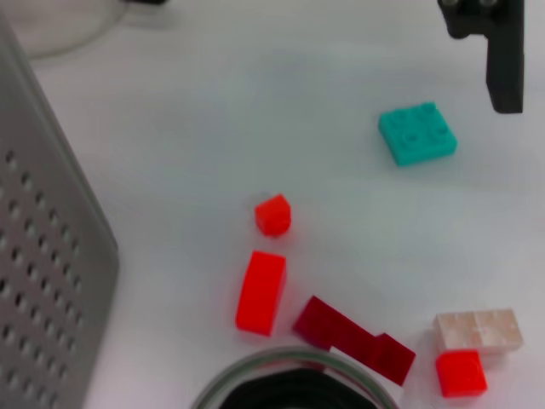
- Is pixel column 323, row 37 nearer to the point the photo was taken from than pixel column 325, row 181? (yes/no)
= No.
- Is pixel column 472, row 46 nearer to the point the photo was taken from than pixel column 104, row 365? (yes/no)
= No.
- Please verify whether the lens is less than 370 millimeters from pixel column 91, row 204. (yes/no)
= Yes.
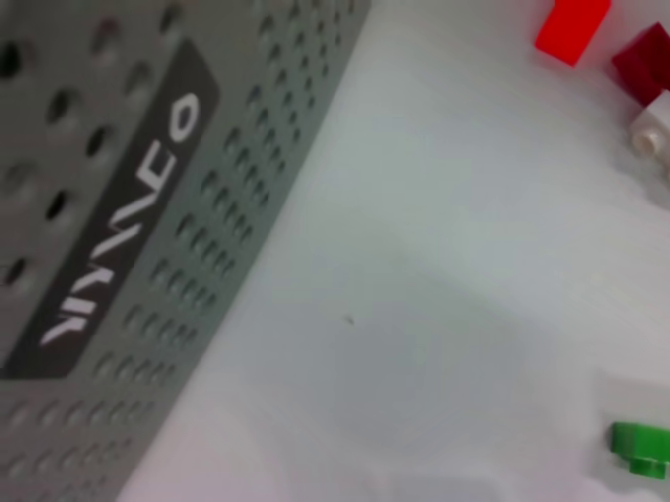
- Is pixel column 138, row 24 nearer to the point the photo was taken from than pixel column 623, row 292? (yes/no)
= Yes.
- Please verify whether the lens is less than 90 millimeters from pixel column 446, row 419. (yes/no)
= No.
